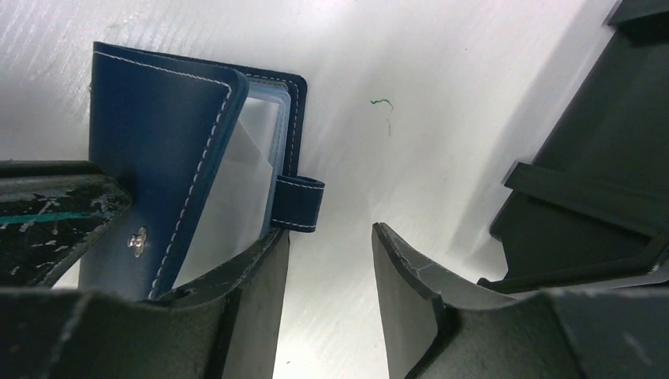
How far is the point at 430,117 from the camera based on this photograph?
15.8 cm

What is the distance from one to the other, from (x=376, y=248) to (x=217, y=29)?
0.10 meters

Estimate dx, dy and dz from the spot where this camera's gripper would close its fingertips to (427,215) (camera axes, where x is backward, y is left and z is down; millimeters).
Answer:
(-21, -49, -5)

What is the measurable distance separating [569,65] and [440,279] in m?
0.15

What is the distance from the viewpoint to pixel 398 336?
0.273 feet

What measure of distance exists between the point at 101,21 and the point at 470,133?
0.16 meters

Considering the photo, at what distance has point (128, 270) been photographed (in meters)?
0.11

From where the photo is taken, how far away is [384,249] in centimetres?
11.0

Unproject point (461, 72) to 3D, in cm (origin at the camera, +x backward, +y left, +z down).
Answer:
(-15.6, -5.9, -5.4)

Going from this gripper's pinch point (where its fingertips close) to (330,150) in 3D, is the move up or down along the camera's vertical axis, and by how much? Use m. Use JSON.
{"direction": "up", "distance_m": 0.035}

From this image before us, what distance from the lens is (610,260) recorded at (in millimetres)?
118

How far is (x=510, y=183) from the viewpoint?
168 mm

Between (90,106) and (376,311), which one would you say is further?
(376,311)

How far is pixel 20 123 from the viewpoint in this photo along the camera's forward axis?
4.84 inches

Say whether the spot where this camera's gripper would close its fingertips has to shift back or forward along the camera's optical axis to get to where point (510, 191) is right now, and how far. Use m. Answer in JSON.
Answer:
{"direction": "forward", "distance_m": 0.028}

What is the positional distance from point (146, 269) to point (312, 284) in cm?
8.2

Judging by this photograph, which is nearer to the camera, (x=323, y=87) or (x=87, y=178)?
(x=87, y=178)

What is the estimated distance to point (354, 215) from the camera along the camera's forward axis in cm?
16.2

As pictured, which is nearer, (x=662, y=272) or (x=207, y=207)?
(x=662, y=272)

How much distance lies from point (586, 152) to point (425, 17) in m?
0.09

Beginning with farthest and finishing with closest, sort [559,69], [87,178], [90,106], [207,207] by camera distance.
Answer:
[559,69] > [207,207] > [90,106] > [87,178]

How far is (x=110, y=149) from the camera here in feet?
0.36

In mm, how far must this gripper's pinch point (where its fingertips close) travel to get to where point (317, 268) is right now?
26

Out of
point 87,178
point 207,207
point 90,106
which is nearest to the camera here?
point 87,178

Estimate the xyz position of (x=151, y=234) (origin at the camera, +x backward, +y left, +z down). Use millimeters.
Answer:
(-100, 54, 13)

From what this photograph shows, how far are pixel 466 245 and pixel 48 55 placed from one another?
0.649 feet

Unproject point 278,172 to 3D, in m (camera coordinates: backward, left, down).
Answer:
(-0.147, 0.023, -0.008)
